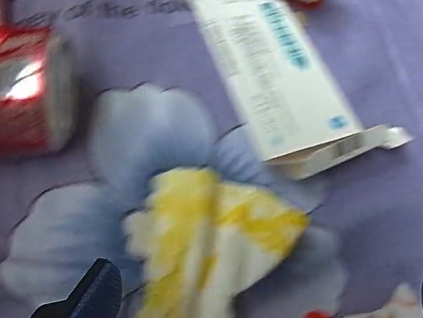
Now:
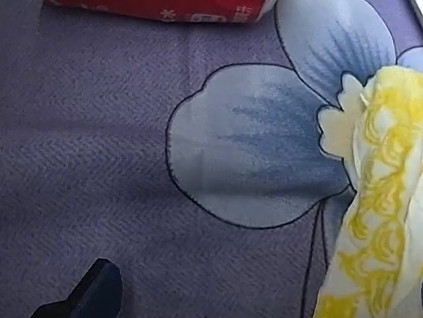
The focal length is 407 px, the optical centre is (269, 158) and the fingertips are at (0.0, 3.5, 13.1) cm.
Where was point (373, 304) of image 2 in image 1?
out of view
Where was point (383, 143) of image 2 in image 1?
[161, 246]
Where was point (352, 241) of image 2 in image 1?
out of view
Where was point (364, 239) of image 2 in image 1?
out of view
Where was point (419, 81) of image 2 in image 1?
[201, 179]
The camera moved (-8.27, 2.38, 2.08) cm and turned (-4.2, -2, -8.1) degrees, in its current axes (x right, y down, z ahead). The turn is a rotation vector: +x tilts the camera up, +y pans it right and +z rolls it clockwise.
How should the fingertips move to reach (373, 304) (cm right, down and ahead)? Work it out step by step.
In image 1: out of view, so can't triangulate
Depth by eye ≈ 11.6 cm
Right of the camera ≈ 3.2 cm
Down from the camera ≈ 4.5 cm
From the fingertips = (right, down, depth) − fingertips = (3.2, 4.5, 11.6) − (0.0, 3.5, 13.1) = (3.2, 1.0, -1.5) cm
Between the fingers? maybe
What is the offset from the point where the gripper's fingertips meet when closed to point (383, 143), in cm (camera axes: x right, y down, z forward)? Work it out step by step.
In image 1: (161, 246)
Lens distortion: small
Without the rotation = (161, 246) rotated by (4.2, 2, 8.1) degrees = (168, 200)
Parallax in x = 168 − 383 = -215 px
Pixels from centre = 168 − 269 = -101 px
Depth = (focal length × move right − pixels from centre × move ahead) ÷ parallax = (407 × (-8.27) − (-101) × 2.08) ÷ (-215) = (-3365.89 − (-210.08)) ÷ (-215) = -3155.81 ÷ (-215) = 14.7 cm
Right of the camera = (x − centre x) × depth ÷ focal length = (383 − 269) × 14.7 ÷ 407 = 4.1 cm
Down from the camera = (y − centre y) × depth ÷ focal length = (143 − 158) × 14.7 ÷ 407 = -0.5 cm
From the fingertips = (right, down, depth) − fingertips = (4.1, -0.5, 14.7) − (0.0, 3.5, 13.1) = (4.1, -4.0, 1.6) cm
Between the fingers? no
